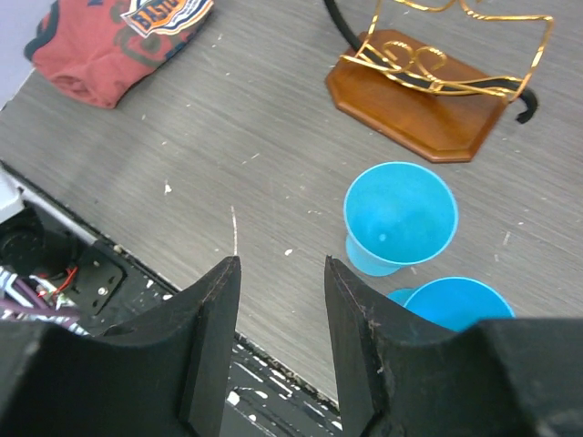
Operator: State whether the turquoise plastic cup at (399, 205) appears left or right of the gripper.
Robot: right
Operator: Depth estimate for the turquoise plastic cup at (399, 205), please. (in m)
Robot: 0.342
